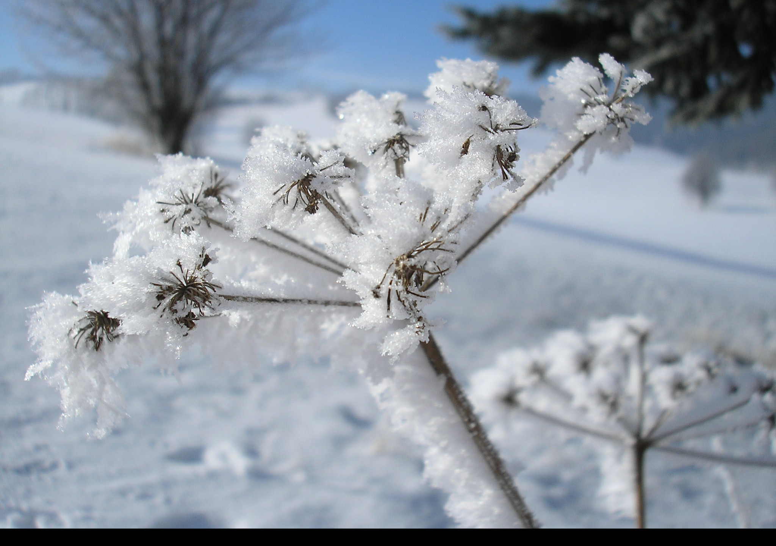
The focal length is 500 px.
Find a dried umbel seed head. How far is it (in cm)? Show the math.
Pixel: (410, 276)
Endpoints: (385, 307), (441, 241)
Size in pixels = √((441 − 385)² + (307 − 241)²) = 87 px
Real size ≈ 1.4 cm
Depth = focal length × real size ÷ size in pixels = 500 × 1.4 ÷ 87 = 8.0 cm
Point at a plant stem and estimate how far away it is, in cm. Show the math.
Pixel: (478, 432)
Endpoints: (428, 335), (532, 528)
Size in pixels = √((532 − 428)² + (528 − 335)²) = 219 px
Real size ≈ 4.9 cm
Depth = focal length × real size ÷ size in pixels = 500 × 4.9 ÷ 219 = 11.2 cm
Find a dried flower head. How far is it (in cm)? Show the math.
Pixel: (187, 293)
Endpoints: (173, 319), (208, 255)
Size in pixels = √((208 − 173)² + (319 − 255)²) = 73 px
Real size ≈ 1.2 cm
Depth = focal length × real size ÷ size in pixels = 500 × 1.2 ÷ 73 = 8.2 cm
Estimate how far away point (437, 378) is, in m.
0.11
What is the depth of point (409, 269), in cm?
8.1
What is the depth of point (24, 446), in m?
0.15
